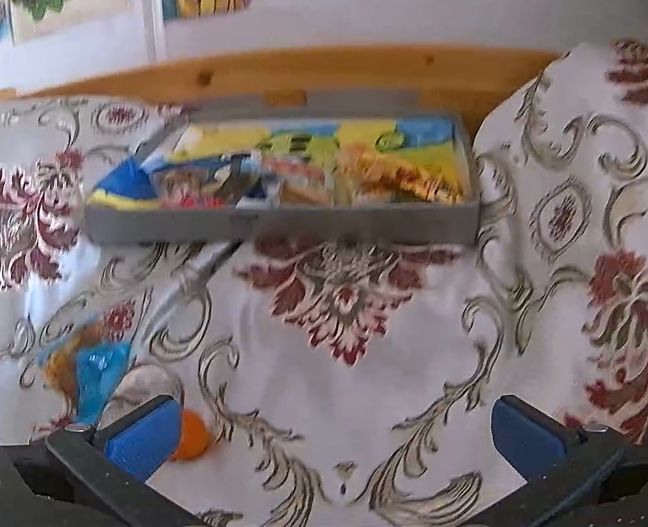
Along the camera's viewing axis, the surface at 460,54 is 19.9 inches out.
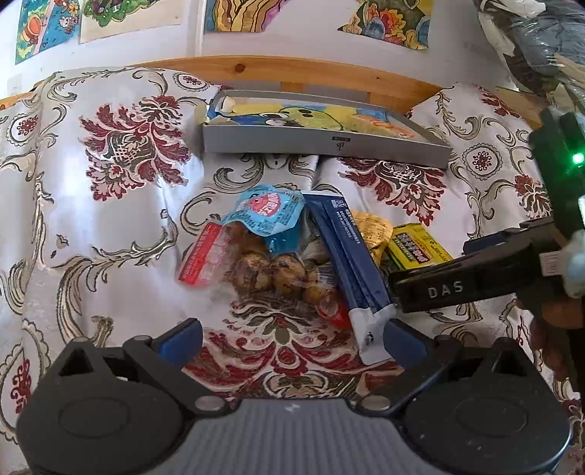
Along the camera's viewing axis, the surface at 87,317 is 6.0 inches out.
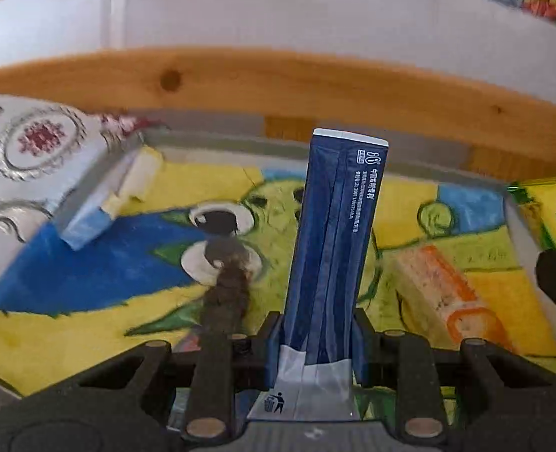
Along the camera's viewing axis, the surface at 284,207 is 11.4 inches out.
